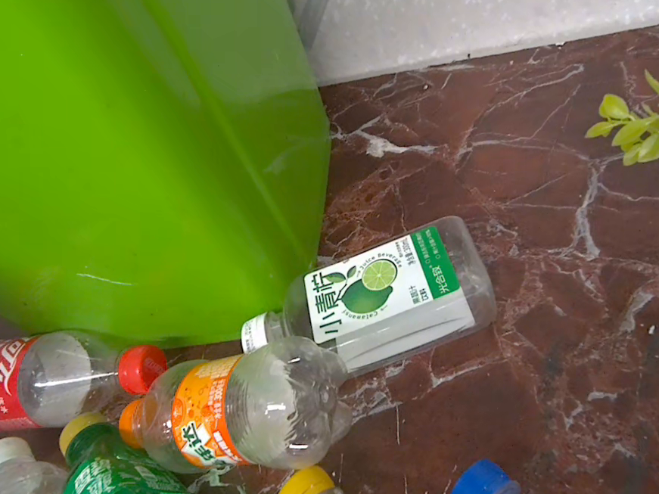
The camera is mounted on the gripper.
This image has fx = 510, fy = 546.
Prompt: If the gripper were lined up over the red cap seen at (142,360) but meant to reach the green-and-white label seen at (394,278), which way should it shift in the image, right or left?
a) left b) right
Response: b

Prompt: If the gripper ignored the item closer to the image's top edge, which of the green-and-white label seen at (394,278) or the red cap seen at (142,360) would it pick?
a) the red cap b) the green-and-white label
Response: a

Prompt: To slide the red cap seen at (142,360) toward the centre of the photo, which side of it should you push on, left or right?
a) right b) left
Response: b

